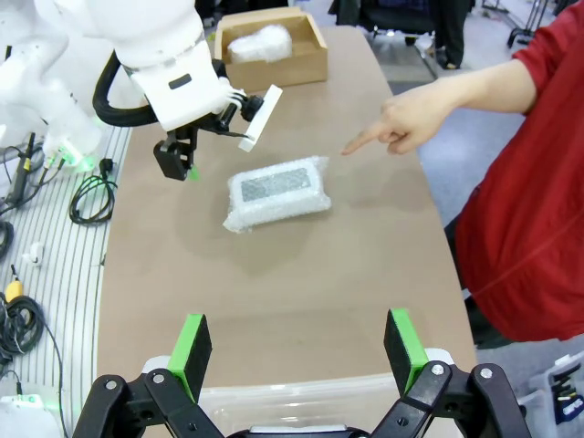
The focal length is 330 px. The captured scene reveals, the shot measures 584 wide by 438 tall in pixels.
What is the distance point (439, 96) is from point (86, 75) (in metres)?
1.10

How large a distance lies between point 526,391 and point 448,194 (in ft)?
3.52

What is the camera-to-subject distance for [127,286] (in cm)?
51.1

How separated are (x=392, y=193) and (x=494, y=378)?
50.3cm

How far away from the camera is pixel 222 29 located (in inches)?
28.30

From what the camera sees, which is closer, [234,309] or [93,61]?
[234,309]

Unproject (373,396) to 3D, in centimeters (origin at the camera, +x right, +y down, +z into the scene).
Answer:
(10.9, 22.8, 39.7)

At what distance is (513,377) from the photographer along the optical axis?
3.799 feet

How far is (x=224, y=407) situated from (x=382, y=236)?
13.85 inches

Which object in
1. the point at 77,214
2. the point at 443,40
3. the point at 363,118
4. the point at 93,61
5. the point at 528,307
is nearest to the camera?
the point at 528,307

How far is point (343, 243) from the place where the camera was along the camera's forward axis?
1.724 feet

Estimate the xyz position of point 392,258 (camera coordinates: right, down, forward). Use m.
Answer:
(0.158, 0.051, 0.507)

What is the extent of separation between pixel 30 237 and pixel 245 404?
792 mm

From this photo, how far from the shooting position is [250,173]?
0.54 m

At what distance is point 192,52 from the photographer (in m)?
0.26

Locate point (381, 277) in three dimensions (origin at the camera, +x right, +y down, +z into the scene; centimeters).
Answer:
(13.7, 7.9, 49.3)

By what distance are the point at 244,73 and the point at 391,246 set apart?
1.560ft

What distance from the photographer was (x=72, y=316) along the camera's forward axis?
2.055 ft

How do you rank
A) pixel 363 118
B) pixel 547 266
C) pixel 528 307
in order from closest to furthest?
pixel 547 266, pixel 528 307, pixel 363 118

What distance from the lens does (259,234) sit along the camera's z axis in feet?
1.78

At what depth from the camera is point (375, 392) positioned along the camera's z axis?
37.9 centimetres

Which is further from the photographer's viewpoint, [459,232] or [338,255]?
[459,232]

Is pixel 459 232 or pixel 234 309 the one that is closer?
pixel 234 309
